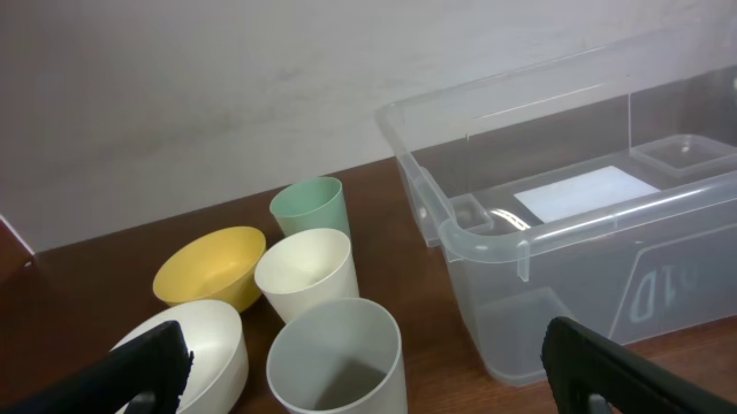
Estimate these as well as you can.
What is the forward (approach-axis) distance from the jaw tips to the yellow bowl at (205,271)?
28.2 centimetres
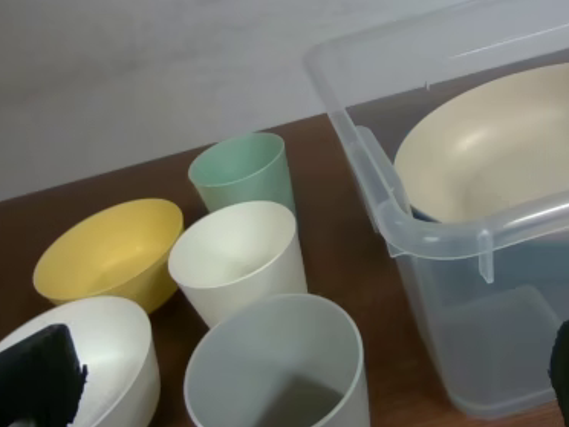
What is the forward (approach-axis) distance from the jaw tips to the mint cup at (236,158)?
29.5 centimetres
